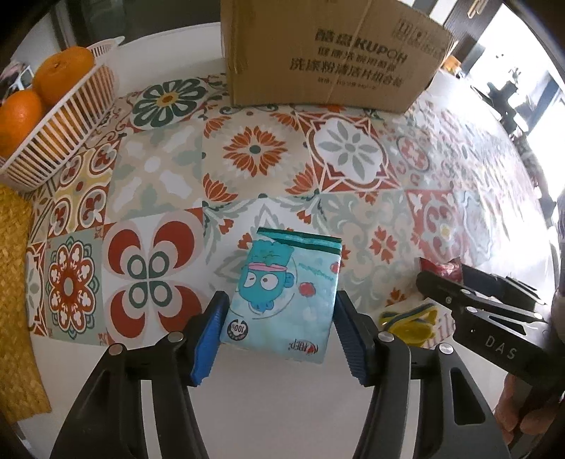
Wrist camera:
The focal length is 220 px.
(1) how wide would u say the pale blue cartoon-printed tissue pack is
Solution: 49 millimeters.
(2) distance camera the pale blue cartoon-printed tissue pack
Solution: 101 millimeters.
